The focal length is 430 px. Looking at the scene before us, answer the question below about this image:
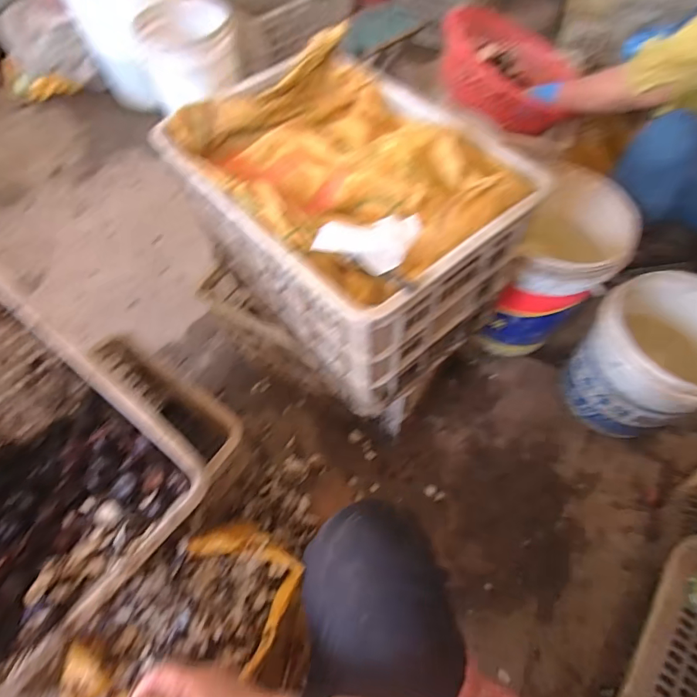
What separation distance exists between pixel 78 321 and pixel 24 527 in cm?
74.7

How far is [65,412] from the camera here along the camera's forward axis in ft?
2.602

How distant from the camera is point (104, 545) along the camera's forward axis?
0.594 meters

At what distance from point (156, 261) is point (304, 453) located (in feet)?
2.564

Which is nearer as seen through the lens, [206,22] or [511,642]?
[511,642]

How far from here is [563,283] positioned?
33.67 inches

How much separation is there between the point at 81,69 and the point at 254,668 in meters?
2.200

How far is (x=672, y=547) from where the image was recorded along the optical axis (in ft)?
2.679

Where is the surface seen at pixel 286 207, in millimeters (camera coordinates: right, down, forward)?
(-80, -183, 560)

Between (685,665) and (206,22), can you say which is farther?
(206,22)

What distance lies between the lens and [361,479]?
978 millimetres

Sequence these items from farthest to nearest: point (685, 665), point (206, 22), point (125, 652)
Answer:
point (206, 22) > point (685, 665) > point (125, 652)

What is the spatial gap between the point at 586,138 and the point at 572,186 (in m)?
0.298

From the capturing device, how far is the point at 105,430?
24.44 inches

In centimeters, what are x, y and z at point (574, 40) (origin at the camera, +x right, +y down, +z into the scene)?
(75.3, -102.9, 144.5)

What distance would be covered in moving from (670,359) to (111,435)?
106.2cm

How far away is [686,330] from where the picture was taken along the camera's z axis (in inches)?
34.85

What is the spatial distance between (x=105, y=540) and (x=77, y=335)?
2.443 feet

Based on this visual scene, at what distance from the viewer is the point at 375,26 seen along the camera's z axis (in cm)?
168.6

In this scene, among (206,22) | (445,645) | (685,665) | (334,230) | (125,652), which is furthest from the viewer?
(206,22)

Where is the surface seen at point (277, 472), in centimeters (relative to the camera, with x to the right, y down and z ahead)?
(-16.3, 28.4, 98.9)

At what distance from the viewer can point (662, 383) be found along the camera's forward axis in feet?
2.633
